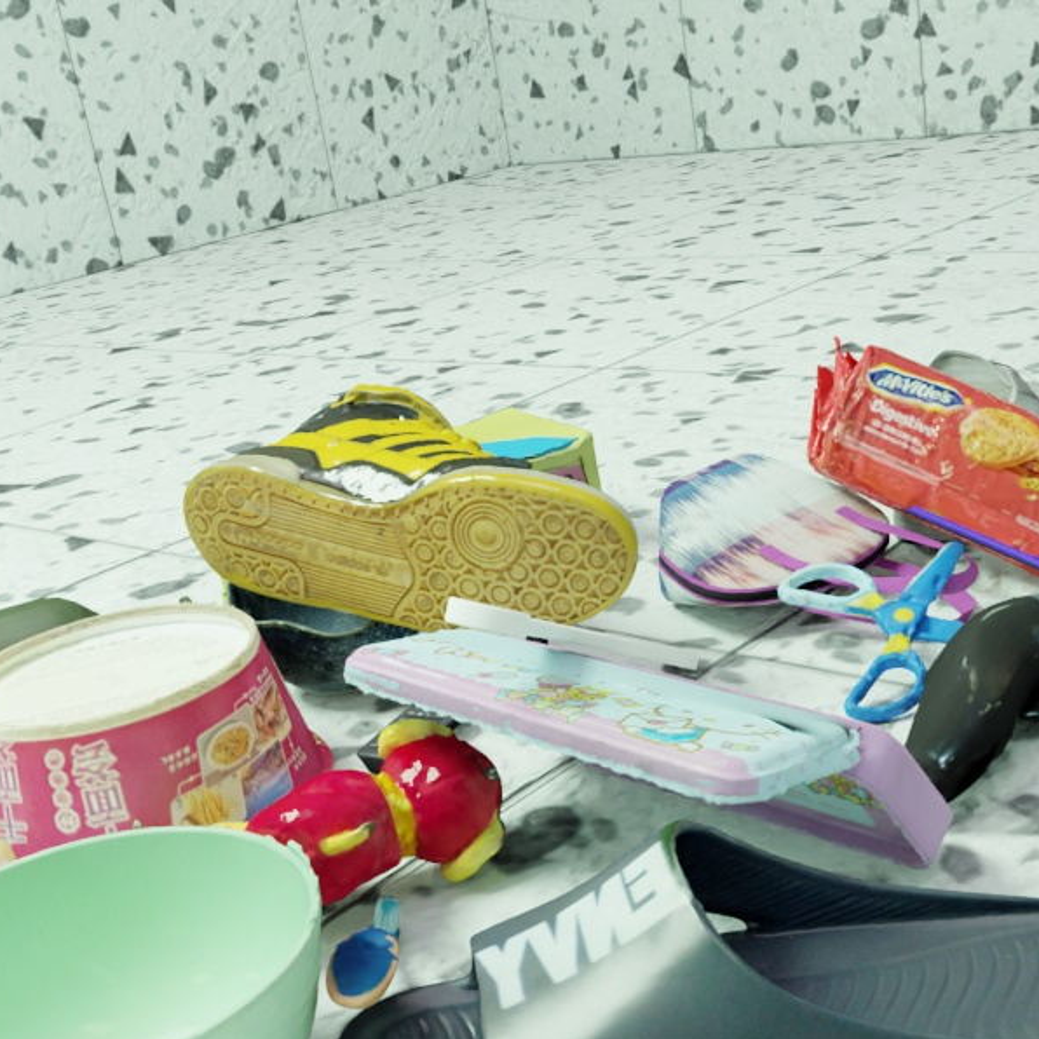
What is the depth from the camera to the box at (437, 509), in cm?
96.8
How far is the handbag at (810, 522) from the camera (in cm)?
84.3
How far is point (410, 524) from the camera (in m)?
0.763
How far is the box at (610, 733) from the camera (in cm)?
61.4
